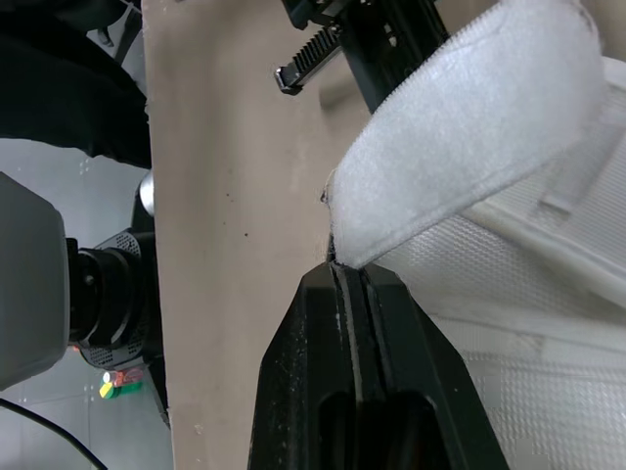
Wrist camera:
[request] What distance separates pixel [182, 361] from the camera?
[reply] 0.243 meters
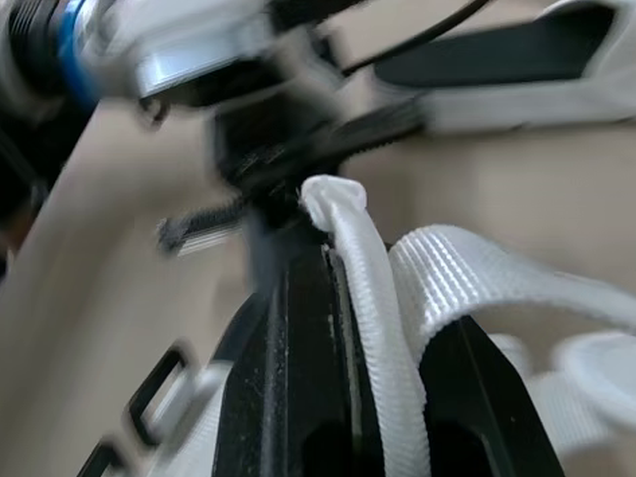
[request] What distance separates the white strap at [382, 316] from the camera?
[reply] 0.064 meters
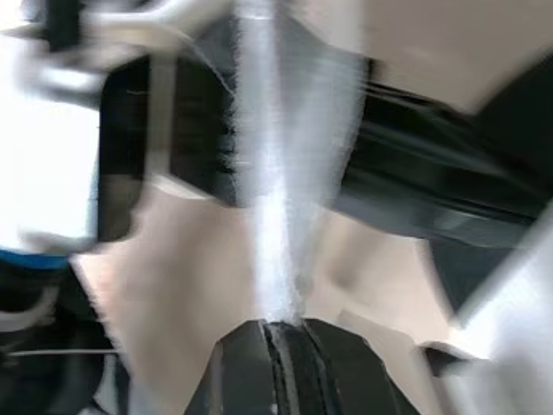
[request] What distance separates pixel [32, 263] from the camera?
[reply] 0.271 meters
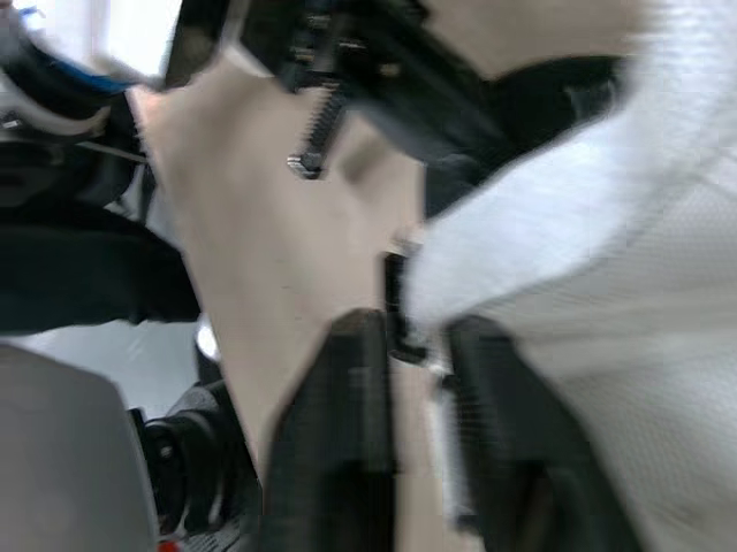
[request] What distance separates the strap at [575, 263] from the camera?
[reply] 0.083 meters
